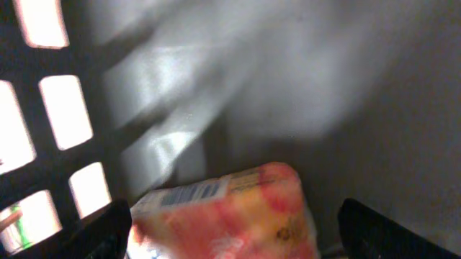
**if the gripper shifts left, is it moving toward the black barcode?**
Yes

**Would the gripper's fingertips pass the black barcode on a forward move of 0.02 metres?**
Yes

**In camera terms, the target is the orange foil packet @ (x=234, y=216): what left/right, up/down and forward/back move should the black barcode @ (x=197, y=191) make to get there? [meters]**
0.015 to the right, then 0.006 down, then 0.013 back

